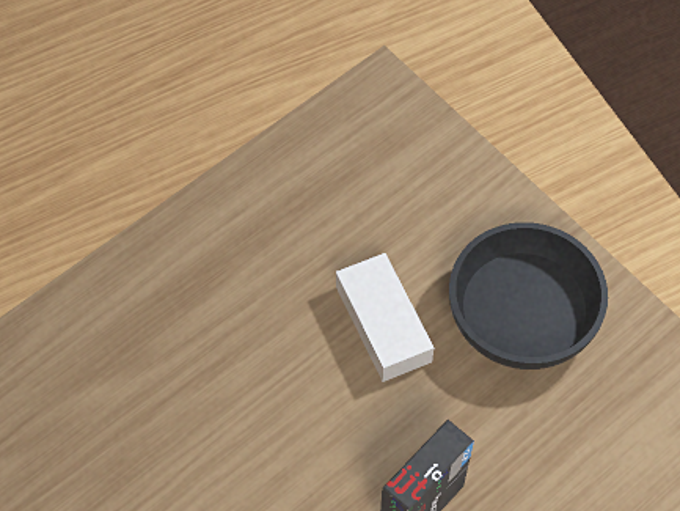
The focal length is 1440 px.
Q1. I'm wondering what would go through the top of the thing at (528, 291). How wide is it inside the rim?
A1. 7 cm

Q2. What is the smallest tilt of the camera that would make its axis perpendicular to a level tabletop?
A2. 29°

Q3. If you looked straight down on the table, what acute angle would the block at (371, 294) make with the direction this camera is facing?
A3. 24°

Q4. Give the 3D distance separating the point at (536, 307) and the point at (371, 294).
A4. 8 cm

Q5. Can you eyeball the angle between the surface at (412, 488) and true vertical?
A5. 89°

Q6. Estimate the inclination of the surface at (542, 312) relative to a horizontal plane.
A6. 0°

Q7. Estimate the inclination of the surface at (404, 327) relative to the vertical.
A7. 90°

